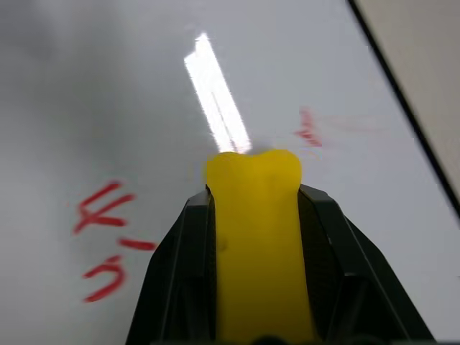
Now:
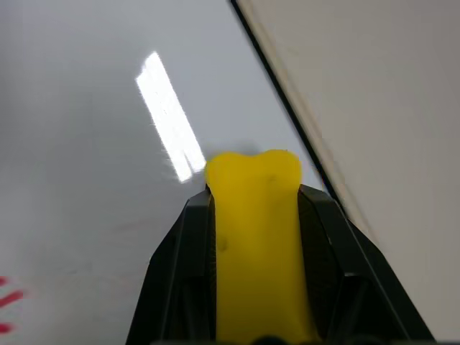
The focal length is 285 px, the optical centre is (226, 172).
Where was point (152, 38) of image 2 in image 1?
out of view
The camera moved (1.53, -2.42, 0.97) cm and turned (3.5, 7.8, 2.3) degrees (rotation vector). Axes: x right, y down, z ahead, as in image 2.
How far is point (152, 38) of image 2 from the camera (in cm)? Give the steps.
Same point in image 1: out of view, so can't triangulate
Depth ≈ 13.1 cm
